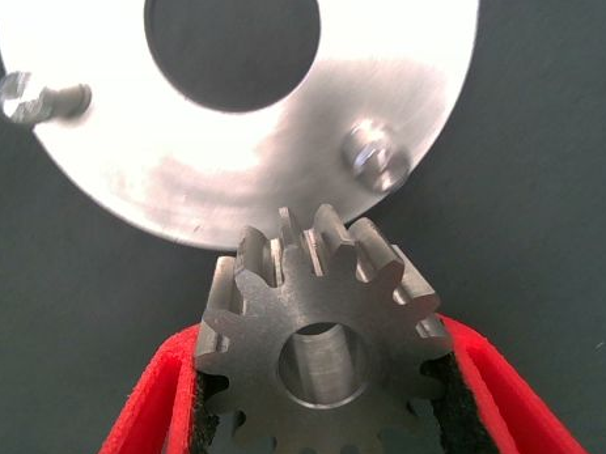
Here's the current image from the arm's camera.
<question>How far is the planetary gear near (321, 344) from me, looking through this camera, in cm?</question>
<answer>About 9 centimetres from the camera.</answer>
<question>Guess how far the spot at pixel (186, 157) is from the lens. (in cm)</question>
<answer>The camera is 15 centimetres from the spot at pixel (186, 157).</answer>
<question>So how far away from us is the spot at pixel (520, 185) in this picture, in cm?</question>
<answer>The spot at pixel (520, 185) sits about 16 centimetres away.</answer>
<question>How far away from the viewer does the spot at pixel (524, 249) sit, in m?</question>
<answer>Estimated at 0.17 metres.</answer>
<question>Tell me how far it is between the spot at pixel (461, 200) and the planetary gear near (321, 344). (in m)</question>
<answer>Straight line: 0.09 metres.</answer>
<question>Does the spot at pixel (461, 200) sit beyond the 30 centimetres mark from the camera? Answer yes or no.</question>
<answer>no</answer>
